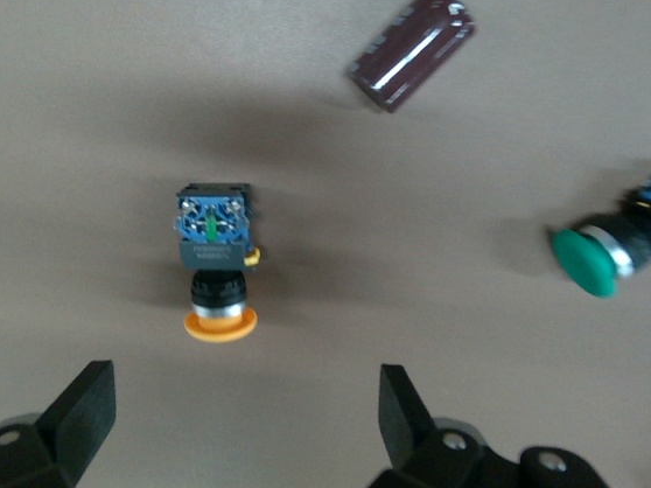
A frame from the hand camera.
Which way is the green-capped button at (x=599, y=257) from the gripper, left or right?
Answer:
Right.
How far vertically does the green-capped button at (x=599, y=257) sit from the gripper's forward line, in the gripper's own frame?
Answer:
3.0 centimetres up.
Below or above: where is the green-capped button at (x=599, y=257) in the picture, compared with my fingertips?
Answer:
Above.
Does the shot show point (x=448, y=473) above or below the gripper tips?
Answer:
Below.
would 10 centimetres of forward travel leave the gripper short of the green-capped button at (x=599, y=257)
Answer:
No.
